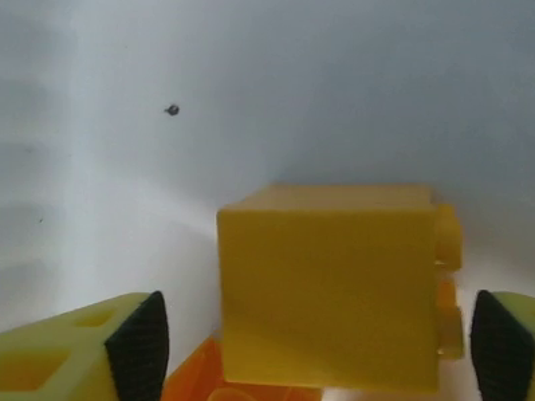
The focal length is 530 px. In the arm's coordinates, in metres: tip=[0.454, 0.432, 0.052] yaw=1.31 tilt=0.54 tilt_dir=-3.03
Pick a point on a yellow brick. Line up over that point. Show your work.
Yellow brick: pixel (330, 286)
Where the gripper would land: (319, 318)
Error right in the picture: about 0.003 m
Error up in the picture: about 0.006 m
Picture right, in the arm's axes = (cos(yaw), sin(yaw)) = (cos(1.31), sin(1.31)) = (0.258, 0.966)
Picture up, in the arm's axes = (-sin(yaw), cos(yaw)) = (-0.966, 0.258)
Move = error right * picture right + error up * picture up = 0.003 * (0.258, 0.966) + 0.006 * (-0.966, 0.258) = (-0.005, 0.004) m
Target = tip + move = (0.454, 0.432) + (-0.005, 0.004) = (0.449, 0.436) m
Distance to move = sqrt((-0.005)^2 + 0.004^2) = 0.006 m
Already lined up (within 0.02 m)? 0.006 < 0.02, so yes
